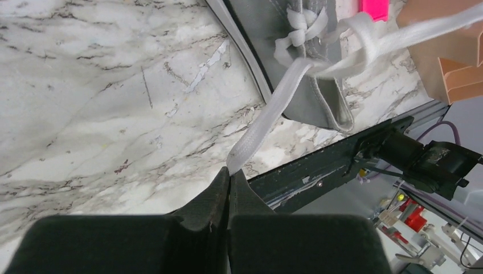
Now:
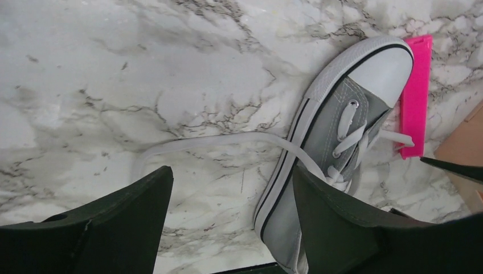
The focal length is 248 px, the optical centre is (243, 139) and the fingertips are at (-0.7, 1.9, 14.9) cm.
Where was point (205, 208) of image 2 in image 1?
[102, 141]
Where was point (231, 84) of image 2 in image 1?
out of view
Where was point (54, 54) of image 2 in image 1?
out of view
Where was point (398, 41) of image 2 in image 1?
out of view
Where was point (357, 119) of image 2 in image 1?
out of view
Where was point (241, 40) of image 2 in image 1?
out of view
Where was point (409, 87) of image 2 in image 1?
out of view
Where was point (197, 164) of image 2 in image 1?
[49, 70]
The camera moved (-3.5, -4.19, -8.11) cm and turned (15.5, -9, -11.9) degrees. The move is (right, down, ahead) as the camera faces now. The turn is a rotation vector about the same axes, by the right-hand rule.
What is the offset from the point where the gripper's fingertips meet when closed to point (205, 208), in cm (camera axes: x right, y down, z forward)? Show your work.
Same point in image 1: (102, 141)
Lens distortion: small
With the camera's turn undone = (102, 141) rotated by (-15.5, 9, 11.9) degrees = (143, 182)
Parallax in x = 143 - 205 = -62 px
Pixels from centre = 143 - 243 = -100 px
Depth = (focal length * move right - pixels from centre * move ahead) / parallax = (248 * (-3.5) - (-100) * (-8.11)) / (-62) = (-868 - 811) / (-62) = -1679 / (-62) = 27.1 cm
Right of the camera = (x - centre x) * depth / focal length = (205 - 243) * 27.1 / 248 = -4.2 cm
Down from the camera = (y - centre y) * depth / focal length = (208 - 139) * 27.1 / 248 = 7.5 cm
Offset = (right, down, depth) - fingertips = (-4.2, 7.5, 27.1) - (-0.7, 1.9, 14.9) = (-3.5, 5.6, 12.2) cm
Between the fingers? no
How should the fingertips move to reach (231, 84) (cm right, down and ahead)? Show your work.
Same point in image 1: out of view, so can't triangulate
Depth by eye ~ 21.9 cm
Right of the camera = (x - centre x) * depth / focal length = (231 - 243) * 21.9 / 248 = -1.1 cm
Down from the camera = (y - centre y) * depth / focal length = (84 - 139) * 21.9 / 248 = -4.9 cm
Offset = (right, down, depth) - fingertips = (-1.1, -4.9, 21.9) - (-0.7, 1.9, 14.9) = (-0.4, -6.8, 7.0) cm
Between the fingers? no
